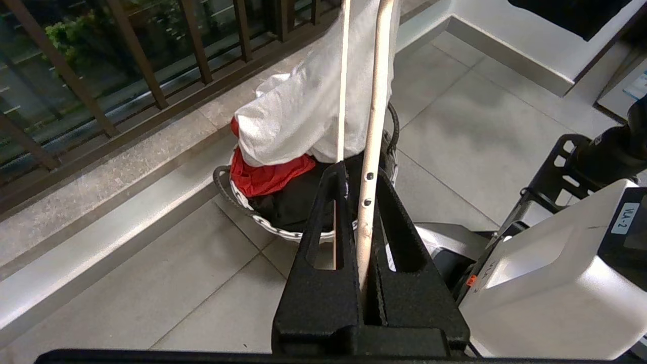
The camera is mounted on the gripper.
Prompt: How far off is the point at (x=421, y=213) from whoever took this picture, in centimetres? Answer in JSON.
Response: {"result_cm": 105.9}

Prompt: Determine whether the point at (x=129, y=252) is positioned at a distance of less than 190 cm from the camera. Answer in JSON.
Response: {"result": true}

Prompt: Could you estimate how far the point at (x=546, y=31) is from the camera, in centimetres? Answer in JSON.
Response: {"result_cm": 129.2}

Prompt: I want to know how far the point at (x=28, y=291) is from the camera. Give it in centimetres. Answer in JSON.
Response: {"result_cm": 76.0}

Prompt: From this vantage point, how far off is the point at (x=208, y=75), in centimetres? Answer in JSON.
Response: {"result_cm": 80.8}

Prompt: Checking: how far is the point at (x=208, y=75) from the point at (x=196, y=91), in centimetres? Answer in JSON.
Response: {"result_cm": 4.8}

